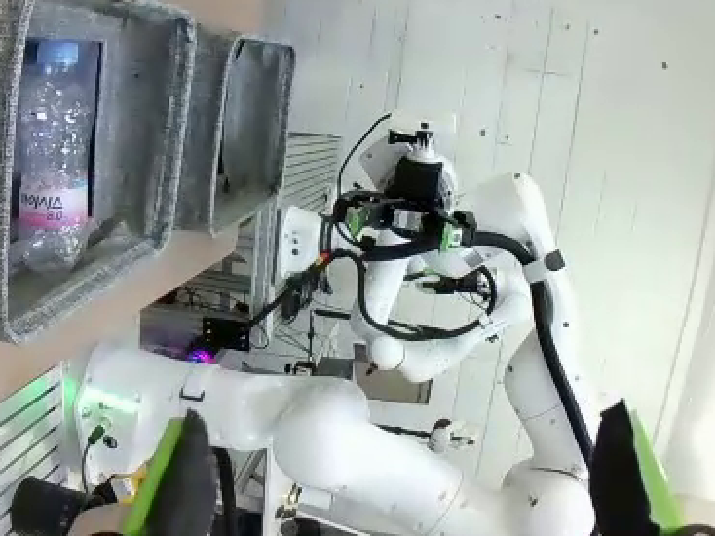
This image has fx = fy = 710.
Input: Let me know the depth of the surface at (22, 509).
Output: From the viewpoint of this photo, the surface at (22, 509) is 0.78 m away.
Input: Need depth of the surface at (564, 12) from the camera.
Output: Looking through the camera, the surface at (564, 12) is about 3.41 m away.
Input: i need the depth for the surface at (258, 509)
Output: The z-distance from the camera to the surface at (258, 509) is 2.26 m.
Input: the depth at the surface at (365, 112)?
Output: Measured from the camera, the surface at (365, 112) is 3.66 m away.
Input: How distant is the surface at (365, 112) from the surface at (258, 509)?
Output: The distance separating the surface at (258, 509) and the surface at (365, 112) is roughly 2.18 m.
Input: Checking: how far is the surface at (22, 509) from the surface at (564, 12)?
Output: The surface at (564, 12) lies at a distance from the surface at (22, 509) of about 3.44 m.
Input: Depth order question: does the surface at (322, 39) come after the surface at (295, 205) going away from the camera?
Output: yes
